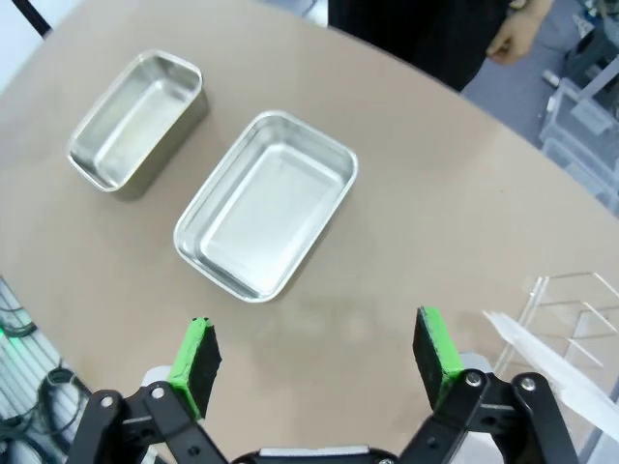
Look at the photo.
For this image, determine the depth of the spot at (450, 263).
That's 37.6cm.

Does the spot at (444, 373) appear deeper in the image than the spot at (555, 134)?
No

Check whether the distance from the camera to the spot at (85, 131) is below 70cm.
Yes

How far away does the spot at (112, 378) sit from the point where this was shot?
Looks like 36.3cm.

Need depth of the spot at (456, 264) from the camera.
The spot at (456, 264) sits about 37.5cm away.

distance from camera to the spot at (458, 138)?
Roughly 40.7cm from the viewpoint.

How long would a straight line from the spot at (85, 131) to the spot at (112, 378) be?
roughly 31.9cm

